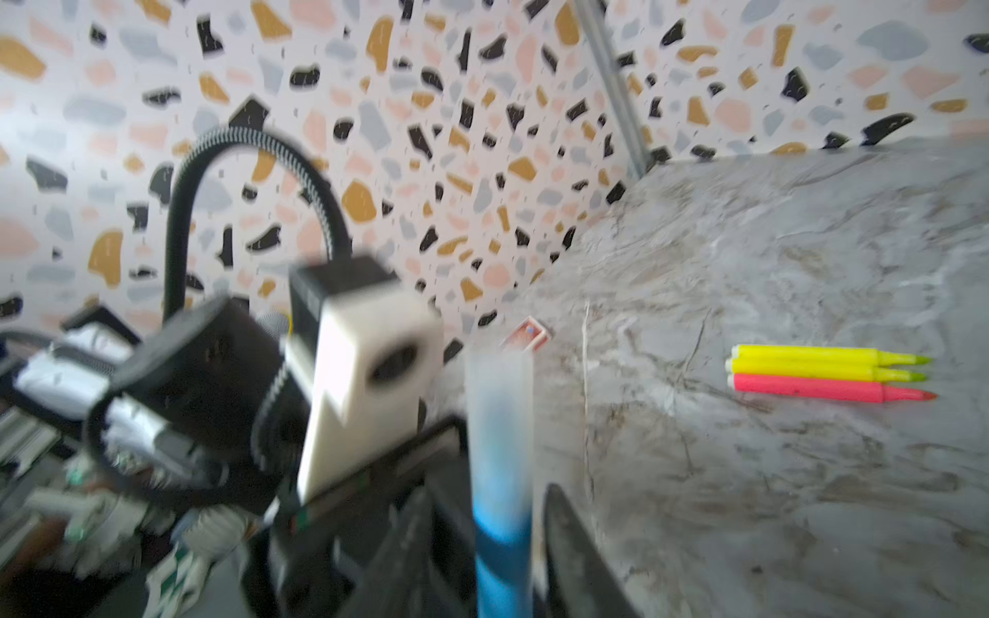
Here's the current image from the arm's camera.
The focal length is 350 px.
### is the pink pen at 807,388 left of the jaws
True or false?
false

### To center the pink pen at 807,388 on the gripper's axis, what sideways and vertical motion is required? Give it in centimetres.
right by 27.0; down by 9.9

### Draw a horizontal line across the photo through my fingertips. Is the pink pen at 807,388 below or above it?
above

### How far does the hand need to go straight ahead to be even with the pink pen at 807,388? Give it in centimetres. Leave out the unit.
16.4

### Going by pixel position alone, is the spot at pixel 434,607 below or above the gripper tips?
below

